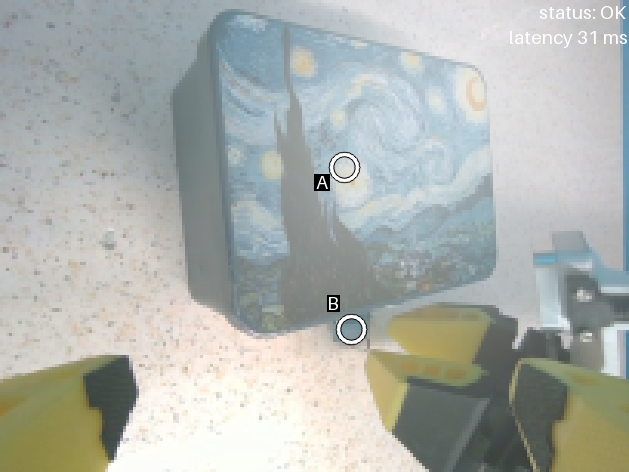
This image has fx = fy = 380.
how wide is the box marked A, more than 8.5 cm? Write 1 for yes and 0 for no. 1
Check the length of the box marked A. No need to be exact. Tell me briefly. The span of the box marked A along its longest direction is 18 cm.
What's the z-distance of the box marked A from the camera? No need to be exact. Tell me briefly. The box marked A lies at roughly 17 cm from the camera.
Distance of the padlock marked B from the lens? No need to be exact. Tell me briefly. The padlock marked B appears at a camera distance of 24 cm.
